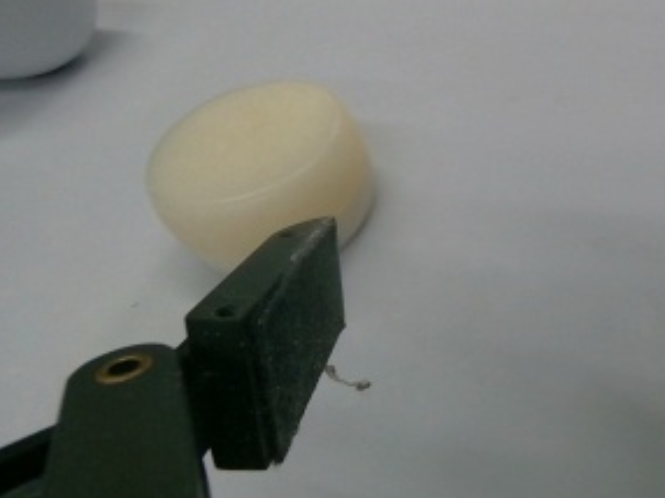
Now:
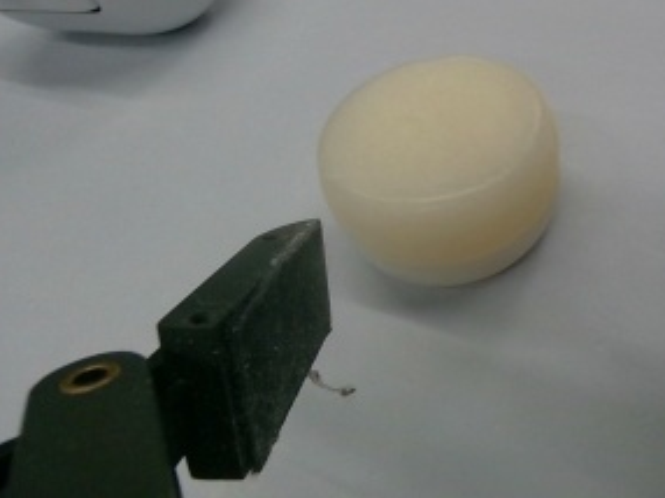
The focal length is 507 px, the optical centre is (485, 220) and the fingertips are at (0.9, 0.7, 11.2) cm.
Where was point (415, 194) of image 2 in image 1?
[220, 195]
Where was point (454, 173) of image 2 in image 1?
[255, 176]
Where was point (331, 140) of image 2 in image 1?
[158, 158]
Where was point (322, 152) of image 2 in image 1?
[149, 169]
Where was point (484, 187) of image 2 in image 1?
[280, 185]
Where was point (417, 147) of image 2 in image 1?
[228, 157]
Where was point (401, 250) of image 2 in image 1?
[215, 244]
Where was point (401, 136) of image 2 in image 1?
[216, 149]
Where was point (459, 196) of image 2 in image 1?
[257, 194]
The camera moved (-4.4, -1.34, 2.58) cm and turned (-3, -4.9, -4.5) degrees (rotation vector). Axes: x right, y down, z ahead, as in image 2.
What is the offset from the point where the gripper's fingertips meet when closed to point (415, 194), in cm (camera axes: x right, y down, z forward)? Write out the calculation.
Same point in image 1: (220, 195)
Lens distortion: small
Corrected for the turn = (220, 195) rotated by (3, 4.9, 4.5) degrees = (275, 151)
Shift in x = 275 - 415 = -140 px
Pixels from centre = 275 - 485 = -210 px
Depth = (focal length * move right - pixels from centre * move ahead) / shift = (507 * (-4.4) - (-210) * 2.58) / (-140) = (-2230.8 - (-541.8)) / (-140) = -1689 / (-140) = 12.1 cm
Right of the camera = (x - centre x) * depth / focal length = (415 - 485) * 12.1 / 507 = -1.7 cm
Down from the camera = (y - centre y) * depth / focal length = (194 - 220) * 12.1 / 507 = -0.6 cm
Offset = (right, down, depth) - fingertips = (-1.7, -0.6, 12.1) - (0.9, 0.7, 11.2) = (-2.6, -1.3, 0.9) cm
Would the fingertips close on that exact spot? maybe
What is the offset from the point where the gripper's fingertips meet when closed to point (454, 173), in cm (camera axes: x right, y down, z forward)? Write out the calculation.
Same point in image 1: (255, 176)
Lens distortion: small
Corrected for the turn = (255, 176) rotated by (3, 4.9, 4.5) degrees = (309, 135)
Shift in x = 309 - 454 = -145 px
Pixels from centre = 309 - 485 = -176 px
Depth = (focal length * move right - pixels from centre * move ahead) / shift = (507 * (-4.4) - (-176) * 2.58) / (-145) = (-2230.8 - (-454.08)) / (-145) = -1776.72 / (-145) = 12.3 cm
Right of the camera = (x - centre x) * depth / focal length = (454 - 485) * 12.3 / 507 = -0.8 cm
Down from the camera = (y - centre y) * depth / focal length = (173 - 220) * 12.3 / 507 = -1.1 cm
Offset = (right, down, depth) - fingertips = (-0.8, -1.1, 12.3) - (0.9, 0.7, 11.2) = (-1.7, -1.8, 1.1) cm
Would the fingertips close on that exact spot? no
